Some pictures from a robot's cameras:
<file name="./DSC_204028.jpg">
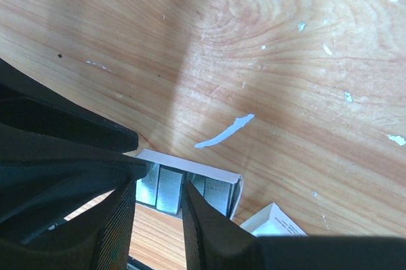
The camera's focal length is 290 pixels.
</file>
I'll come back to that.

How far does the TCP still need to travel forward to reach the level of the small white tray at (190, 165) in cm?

~1.0 centimetres

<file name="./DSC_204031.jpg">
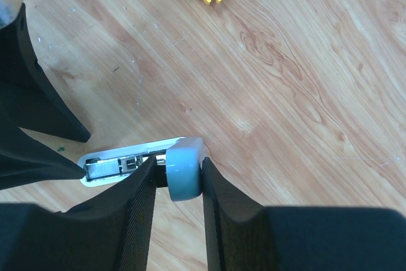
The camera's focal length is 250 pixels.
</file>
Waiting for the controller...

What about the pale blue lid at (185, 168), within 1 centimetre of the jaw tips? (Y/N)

N

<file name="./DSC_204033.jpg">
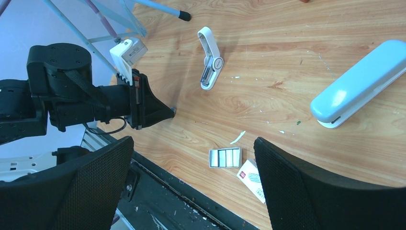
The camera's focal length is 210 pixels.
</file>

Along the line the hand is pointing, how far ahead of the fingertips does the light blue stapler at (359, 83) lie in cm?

~7.3 centimetres

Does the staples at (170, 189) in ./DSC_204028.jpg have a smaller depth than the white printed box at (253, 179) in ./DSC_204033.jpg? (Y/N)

Y

